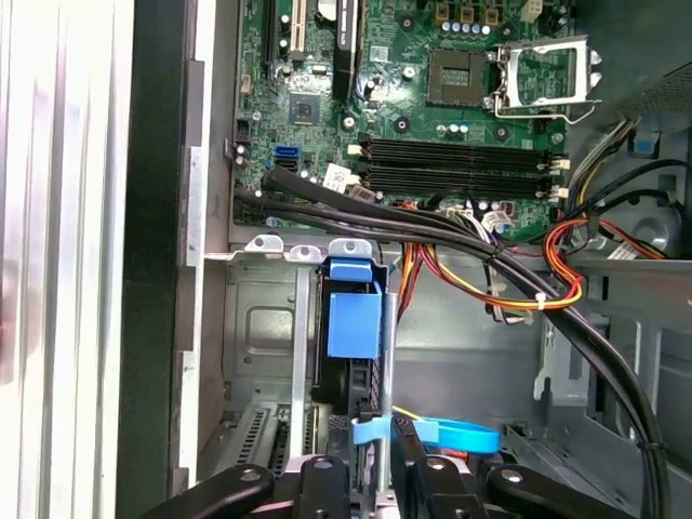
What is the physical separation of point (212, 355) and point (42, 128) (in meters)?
0.21

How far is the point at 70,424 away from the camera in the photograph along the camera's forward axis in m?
0.32

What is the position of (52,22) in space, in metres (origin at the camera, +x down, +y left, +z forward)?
(-0.179, 0.218, 0.313)

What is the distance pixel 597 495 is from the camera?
0.815 feet

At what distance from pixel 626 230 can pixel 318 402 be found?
29.7 cm

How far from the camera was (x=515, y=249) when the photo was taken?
32.1 cm

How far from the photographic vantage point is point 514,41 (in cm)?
31.5

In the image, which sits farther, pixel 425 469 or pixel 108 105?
pixel 108 105

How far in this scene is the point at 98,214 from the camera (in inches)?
12.51

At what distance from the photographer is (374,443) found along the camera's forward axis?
0.18m

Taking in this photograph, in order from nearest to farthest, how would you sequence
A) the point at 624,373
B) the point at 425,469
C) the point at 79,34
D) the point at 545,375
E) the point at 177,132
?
the point at 425,469 < the point at 177,132 < the point at 624,373 < the point at 545,375 < the point at 79,34

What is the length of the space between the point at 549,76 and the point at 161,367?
1.065 feet

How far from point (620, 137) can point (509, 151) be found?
0.262 feet

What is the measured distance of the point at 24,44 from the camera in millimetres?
313

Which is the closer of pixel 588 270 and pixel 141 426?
pixel 141 426

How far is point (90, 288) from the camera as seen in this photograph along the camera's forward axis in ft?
1.05

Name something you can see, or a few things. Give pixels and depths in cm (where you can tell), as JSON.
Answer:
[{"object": "blue ribbon cable", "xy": [454, 436]}, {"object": "blue plastic bracket", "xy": [356, 322], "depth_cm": 17.3}, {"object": "cables", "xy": [519, 276]}]

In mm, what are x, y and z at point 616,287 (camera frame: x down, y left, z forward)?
(14, -166, 260)
